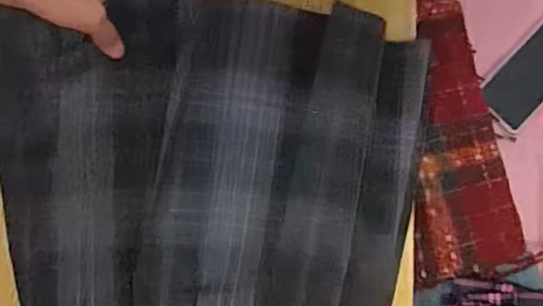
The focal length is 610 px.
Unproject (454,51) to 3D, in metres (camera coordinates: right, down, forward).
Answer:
(0.216, -0.121, 0.727)

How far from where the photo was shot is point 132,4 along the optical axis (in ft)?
1.458

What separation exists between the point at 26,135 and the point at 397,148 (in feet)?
0.892

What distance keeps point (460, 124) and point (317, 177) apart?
34.6 centimetres

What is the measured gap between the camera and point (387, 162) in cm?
45.2

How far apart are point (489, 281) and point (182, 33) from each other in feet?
1.563

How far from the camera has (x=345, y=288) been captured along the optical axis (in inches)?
16.99

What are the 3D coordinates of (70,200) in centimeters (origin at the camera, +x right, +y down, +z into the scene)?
(-14.6, 3.4, 44.7)

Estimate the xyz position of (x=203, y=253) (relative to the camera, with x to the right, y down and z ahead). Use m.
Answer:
(-0.048, 0.072, 0.439)

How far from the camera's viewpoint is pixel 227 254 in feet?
1.443

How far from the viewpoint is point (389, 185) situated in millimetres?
450

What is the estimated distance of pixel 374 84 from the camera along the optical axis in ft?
1.503

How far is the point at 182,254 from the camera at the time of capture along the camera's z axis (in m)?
0.439

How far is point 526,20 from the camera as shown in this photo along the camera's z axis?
821mm

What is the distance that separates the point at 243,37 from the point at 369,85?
10.1 cm

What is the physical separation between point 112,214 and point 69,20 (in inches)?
5.53

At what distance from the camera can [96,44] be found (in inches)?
17.45

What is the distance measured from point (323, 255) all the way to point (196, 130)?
130mm
